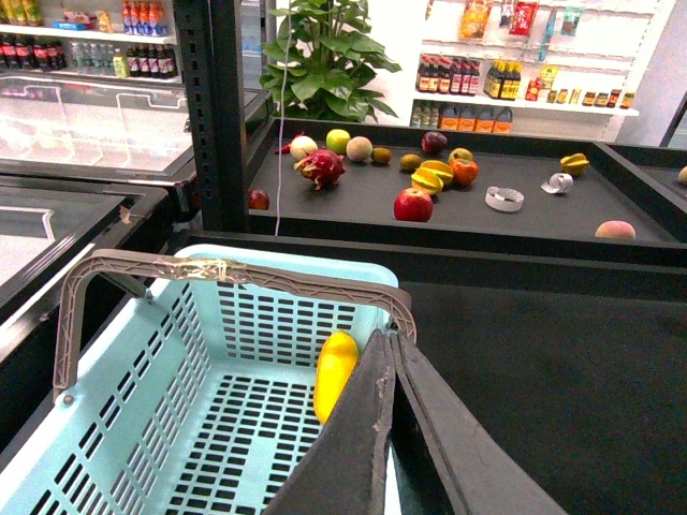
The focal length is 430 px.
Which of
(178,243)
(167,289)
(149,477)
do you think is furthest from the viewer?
(178,243)

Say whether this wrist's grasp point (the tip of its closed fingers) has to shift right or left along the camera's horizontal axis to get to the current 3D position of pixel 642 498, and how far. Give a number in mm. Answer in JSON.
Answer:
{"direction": "right", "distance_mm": 35}

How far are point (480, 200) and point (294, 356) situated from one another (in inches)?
32.87

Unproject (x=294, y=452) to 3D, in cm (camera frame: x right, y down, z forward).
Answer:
(-6.0, 23.6, 53.2)

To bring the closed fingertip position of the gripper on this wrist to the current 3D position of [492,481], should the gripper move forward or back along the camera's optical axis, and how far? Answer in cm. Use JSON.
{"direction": "back", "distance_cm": 4.0}

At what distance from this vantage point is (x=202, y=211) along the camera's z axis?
2.724 ft

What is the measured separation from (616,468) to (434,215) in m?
1.094

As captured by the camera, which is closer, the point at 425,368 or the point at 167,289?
the point at 425,368

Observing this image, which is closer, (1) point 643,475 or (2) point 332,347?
(1) point 643,475

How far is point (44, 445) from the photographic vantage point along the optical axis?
12.91 inches

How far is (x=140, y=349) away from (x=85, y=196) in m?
0.459

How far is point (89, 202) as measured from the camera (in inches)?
29.81

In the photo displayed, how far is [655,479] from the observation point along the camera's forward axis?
0.064 meters

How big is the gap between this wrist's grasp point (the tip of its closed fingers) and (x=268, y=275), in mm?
232

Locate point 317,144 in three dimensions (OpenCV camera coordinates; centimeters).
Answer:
(-9.2, -42.0, 151.1)

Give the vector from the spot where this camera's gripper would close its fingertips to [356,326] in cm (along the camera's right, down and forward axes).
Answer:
(1.0, 6.6, 48.9)

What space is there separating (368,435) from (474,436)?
17 mm

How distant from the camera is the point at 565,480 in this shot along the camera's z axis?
79mm

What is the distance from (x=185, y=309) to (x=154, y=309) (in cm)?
7.5

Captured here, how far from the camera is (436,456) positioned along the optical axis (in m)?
0.065

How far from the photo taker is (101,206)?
0.733 metres

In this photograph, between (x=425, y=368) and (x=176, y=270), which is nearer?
(x=425, y=368)

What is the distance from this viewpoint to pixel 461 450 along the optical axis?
0.066 m

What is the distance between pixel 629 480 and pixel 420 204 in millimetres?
1005

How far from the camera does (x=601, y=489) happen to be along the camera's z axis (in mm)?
71

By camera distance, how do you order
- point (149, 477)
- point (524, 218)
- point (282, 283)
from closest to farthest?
point (149, 477), point (282, 283), point (524, 218)

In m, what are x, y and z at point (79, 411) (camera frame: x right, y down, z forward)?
(-0.222, 0.125, 0.359)
